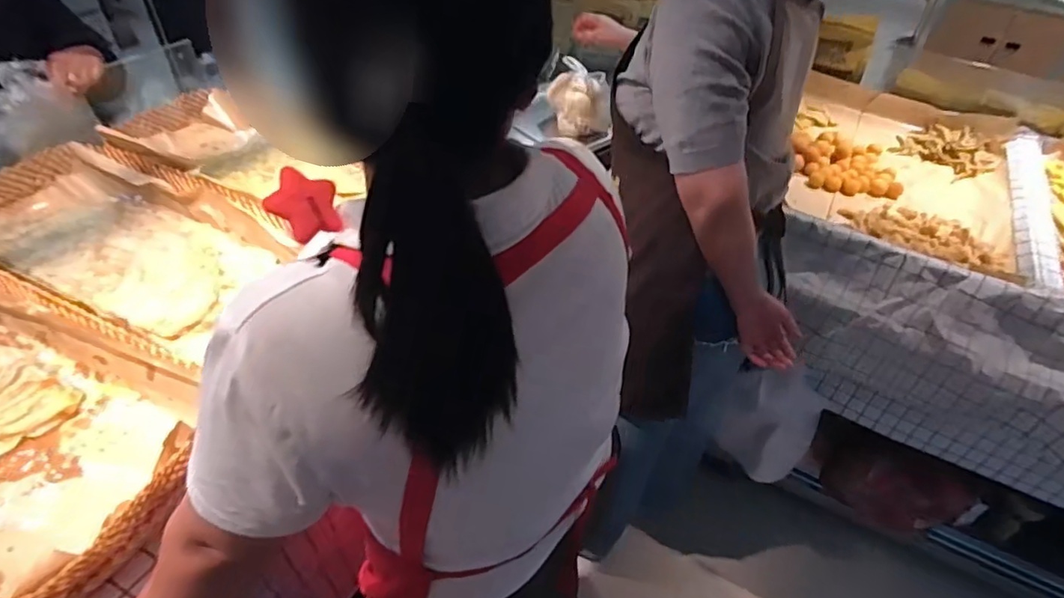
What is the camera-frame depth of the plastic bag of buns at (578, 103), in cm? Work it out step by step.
Edges: (575, 58), (575, 139)
Physical size across the line of sight ≈ 17.5 cm
Size in pixels = 139 - 58 = 81 px
Focal length ≈ 570 px
Depth = focal length × physical size / size in pixels = 570 × 17.5 / 81 = 123.1 cm
